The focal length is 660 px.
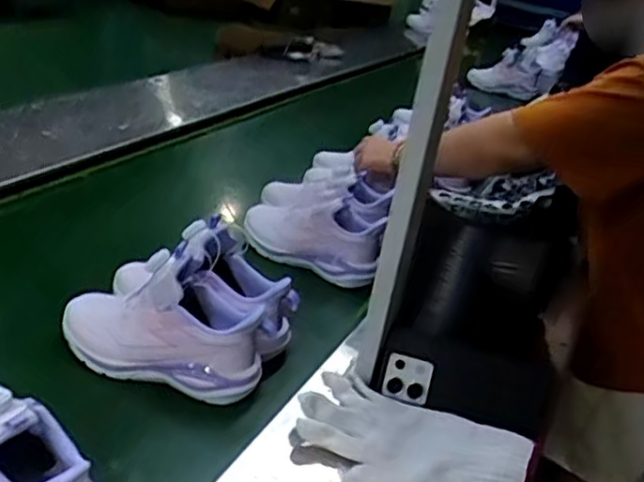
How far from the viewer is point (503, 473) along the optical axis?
0.577m

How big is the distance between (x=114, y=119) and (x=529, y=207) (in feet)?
2.903

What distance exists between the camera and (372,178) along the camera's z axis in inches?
43.70

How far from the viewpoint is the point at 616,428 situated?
3.290 feet

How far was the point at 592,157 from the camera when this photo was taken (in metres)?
0.803

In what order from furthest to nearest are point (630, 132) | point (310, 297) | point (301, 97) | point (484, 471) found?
1. point (301, 97)
2. point (310, 297)
3. point (630, 132)
4. point (484, 471)

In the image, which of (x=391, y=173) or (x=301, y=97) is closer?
(x=391, y=173)

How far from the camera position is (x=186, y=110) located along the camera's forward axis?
1.690 metres

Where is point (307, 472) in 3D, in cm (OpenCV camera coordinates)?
(-1.3, 20.8, 59.8)

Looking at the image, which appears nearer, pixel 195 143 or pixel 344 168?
pixel 344 168

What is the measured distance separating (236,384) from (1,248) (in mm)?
441

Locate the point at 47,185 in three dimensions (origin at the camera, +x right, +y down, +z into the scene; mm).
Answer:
(-441, -90, 1069)

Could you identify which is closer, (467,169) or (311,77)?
(467,169)

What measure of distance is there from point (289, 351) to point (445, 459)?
24.5 cm

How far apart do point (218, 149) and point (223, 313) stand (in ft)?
2.885

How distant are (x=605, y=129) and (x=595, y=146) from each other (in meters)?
0.036

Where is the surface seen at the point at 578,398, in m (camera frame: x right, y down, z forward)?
(0.381, 0.233, 0.986)

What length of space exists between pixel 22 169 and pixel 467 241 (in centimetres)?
72.4

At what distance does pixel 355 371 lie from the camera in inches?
27.26

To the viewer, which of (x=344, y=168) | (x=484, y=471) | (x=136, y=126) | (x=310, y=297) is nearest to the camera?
(x=484, y=471)

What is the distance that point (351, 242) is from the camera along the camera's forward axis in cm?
90.9

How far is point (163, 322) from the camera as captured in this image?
0.661 meters

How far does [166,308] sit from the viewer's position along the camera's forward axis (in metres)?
0.658
